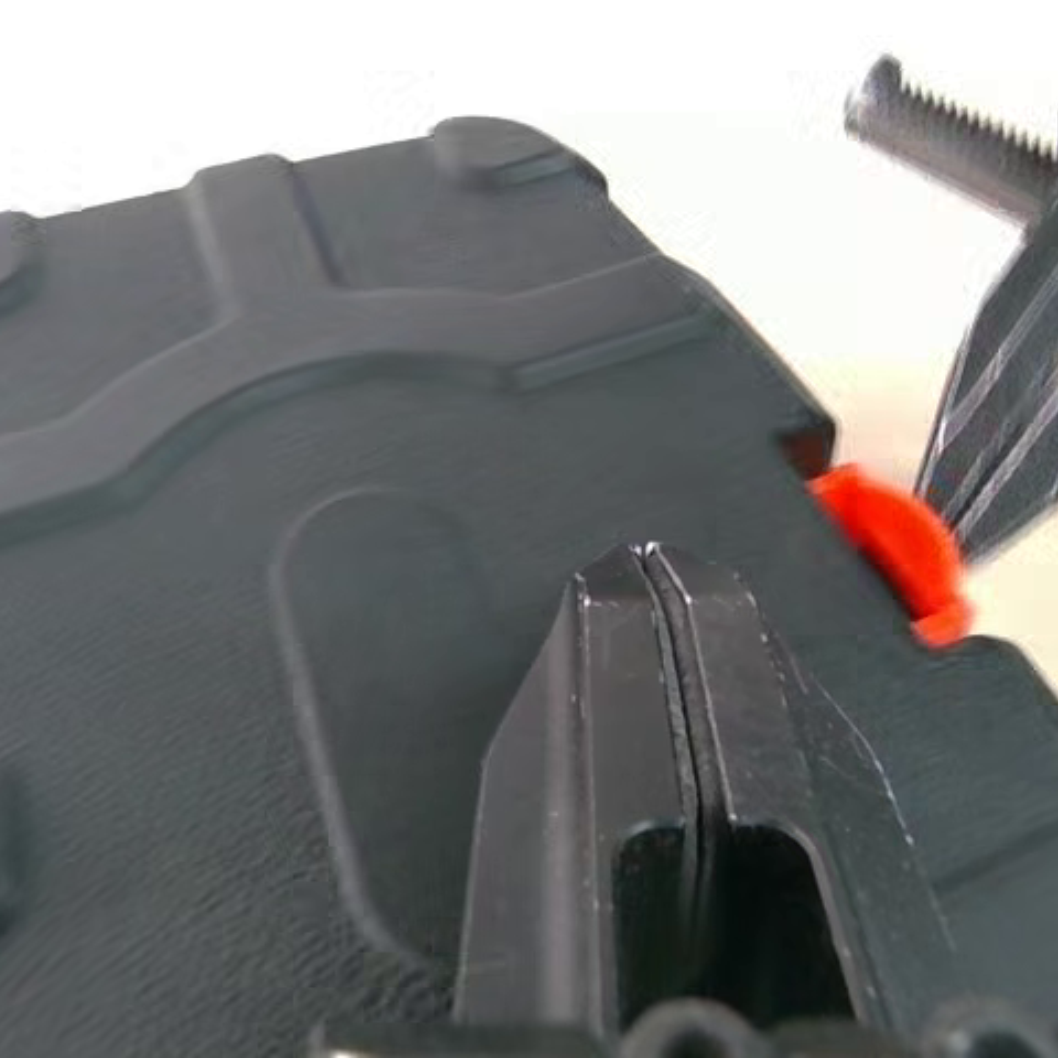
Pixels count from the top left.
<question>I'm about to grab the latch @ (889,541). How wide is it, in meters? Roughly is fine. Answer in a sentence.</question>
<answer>Side to side, the width of the latch @ (889,541) is about 0.01 meters.</answer>
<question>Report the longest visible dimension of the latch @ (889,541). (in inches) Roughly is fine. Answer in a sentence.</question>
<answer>Taking its longest dimension, the latch @ (889,541) measures about 1 inch.</answer>
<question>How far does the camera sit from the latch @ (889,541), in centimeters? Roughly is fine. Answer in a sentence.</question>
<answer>In camera coordinates, the latch @ (889,541) has a depth of 12 centimeters.</answer>
